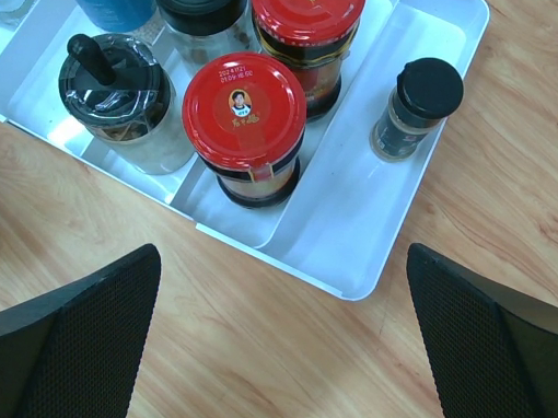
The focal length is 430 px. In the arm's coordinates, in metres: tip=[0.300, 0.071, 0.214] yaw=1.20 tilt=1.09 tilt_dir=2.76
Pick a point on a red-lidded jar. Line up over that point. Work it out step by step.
Red-lidded jar: pixel (244, 108)
Where the gripper would land: (280, 280)
Gap right in the image ≈ -0.021 m
Gap up in the image ≈ 0.083 m
Image right, in the arm's axes = (cos(yaw), sin(yaw)) = (cos(1.20), sin(1.20)) = (0.362, 0.932)
Image up, in the arm's axes = (-sin(yaw), cos(yaw)) = (-0.932, 0.362)
Move = gap right × image right + gap up × image up = -0.021 × (0.362, 0.932) + 0.083 × (-0.932, 0.362) = (-0.085, 0.010) m
New position = tip + move = (0.300, 0.071) + (-0.085, 0.010) = (0.215, 0.081) m
Length of the move = √((-0.085)² + 0.010²) = 0.086 m
Lined up before moving (within 0.02 m)? 0.086 ≥ 0.02, so no
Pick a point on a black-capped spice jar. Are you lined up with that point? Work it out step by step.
Black-capped spice jar: pixel (427, 95)
Where the gripper would land: (280, 280)
Gap right in the image ≈ 0.088 m
Gap up in the image ≈ 0.107 m
Image right, in the arm's axes = (cos(yaw), sin(yaw)) = (cos(1.20), sin(1.20)) = (0.362, 0.932)
Image up, in the arm's axes = (-sin(yaw), cos(yaw)) = (-0.932, 0.362)
Move = gap right × image right + gap up × image up = 0.088 × (0.362, 0.932) + 0.107 × (-0.932, 0.362) = (-0.068, 0.121) m
New position = tip + move = (0.300, 0.071) + (-0.068, 0.121) = (0.232, 0.192) m
Length of the move = √((-0.068)² + 0.121²) = 0.139 m
Lined up (within 0.02 m)? 0.139 ≥ 0.02, so no
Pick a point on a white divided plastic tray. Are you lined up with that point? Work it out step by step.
White divided plastic tray: pixel (329, 235)
Where the gripper would land: (280, 280)
Gap right in the image ≈ 0.040 m
Gap up in the image ≈ 0.036 m
Image right, in the arm's axes = (cos(yaw), sin(yaw)) = (cos(1.20), sin(1.20)) = (0.362, 0.932)
Image up, in the arm's axes = (-sin(yaw), cos(yaw)) = (-0.932, 0.362)
Move = gap right × image right + gap up × image up = 0.040 × (0.362, 0.932) + 0.036 × (-0.932, 0.362) = (-0.019, 0.050) m
New position = tip + move = (0.300, 0.071) + (-0.019, 0.050) = (0.281, 0.121) m
Length of the move = √((-0.019)² + 0.050²) = 0.053 m
Lined up (within 0.02 m)? 0.053 ≥ 0.02, so no
